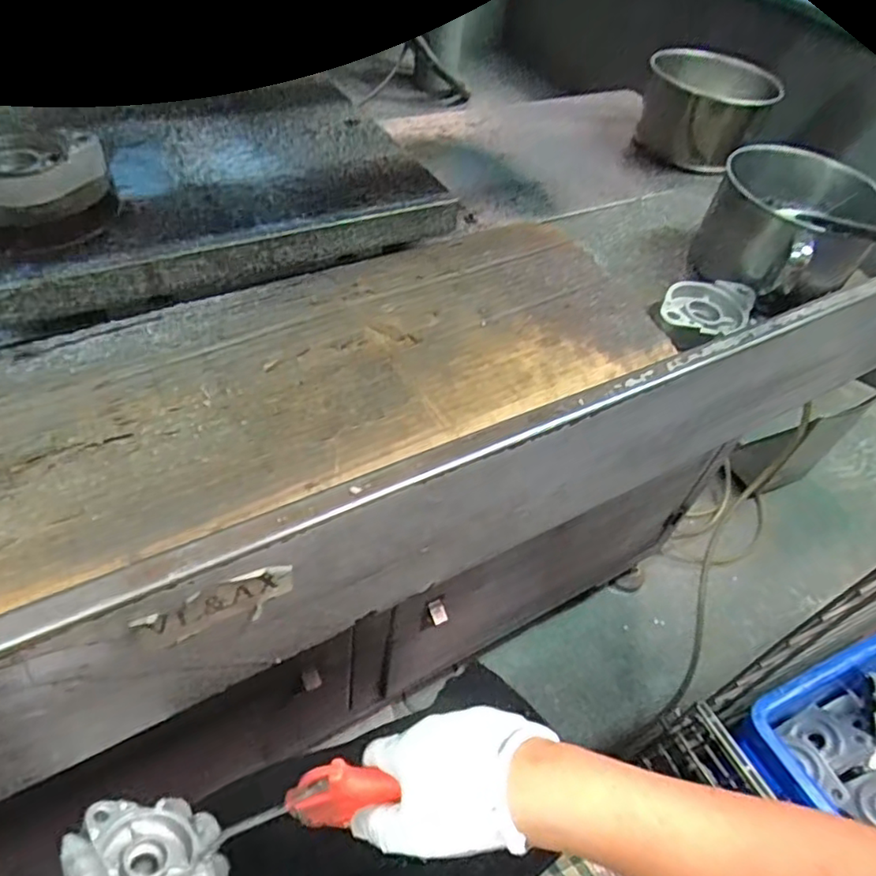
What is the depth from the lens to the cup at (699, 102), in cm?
71.2
